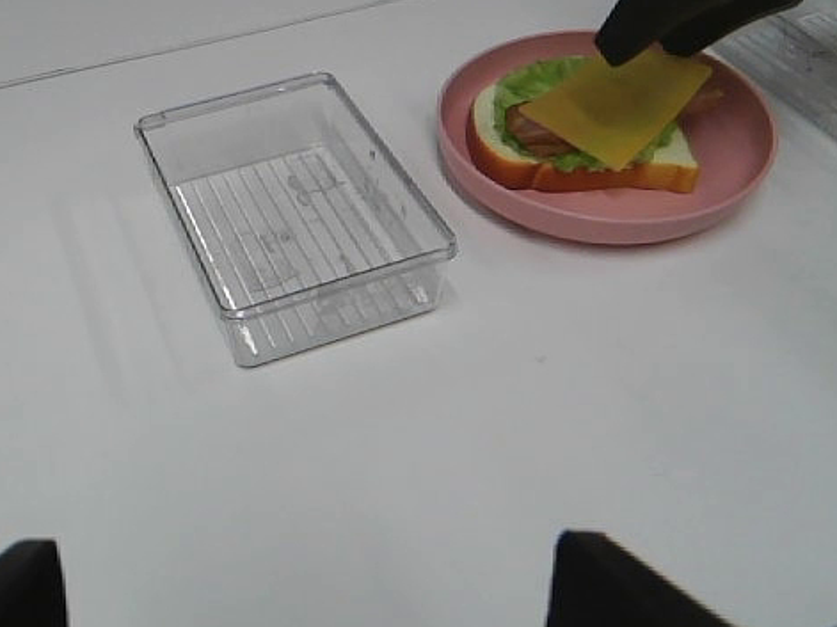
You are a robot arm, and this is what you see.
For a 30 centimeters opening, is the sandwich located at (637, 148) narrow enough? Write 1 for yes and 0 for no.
1
